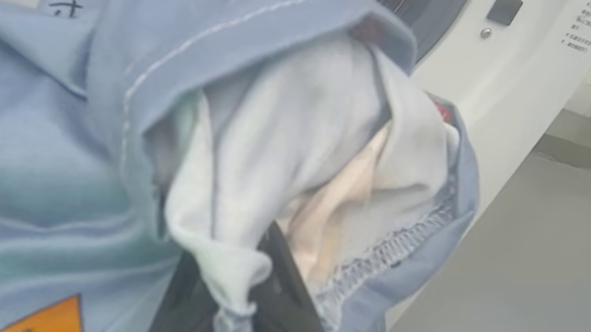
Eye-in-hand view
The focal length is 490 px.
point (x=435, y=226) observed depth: 129 mm
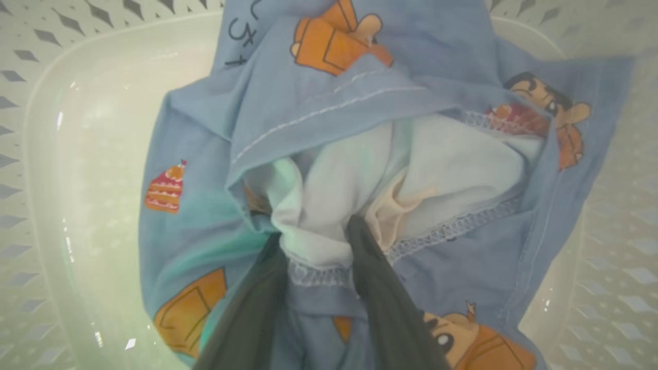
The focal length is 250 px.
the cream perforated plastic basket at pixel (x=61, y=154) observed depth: 100 mm
